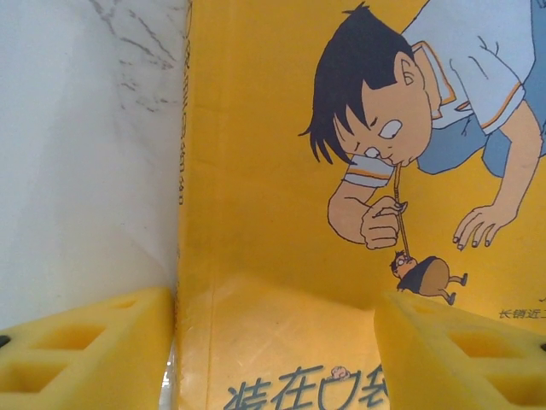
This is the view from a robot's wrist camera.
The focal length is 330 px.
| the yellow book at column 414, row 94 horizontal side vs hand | right |
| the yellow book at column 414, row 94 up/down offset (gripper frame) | 0.06m up |
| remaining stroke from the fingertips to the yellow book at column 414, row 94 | 0.02m |
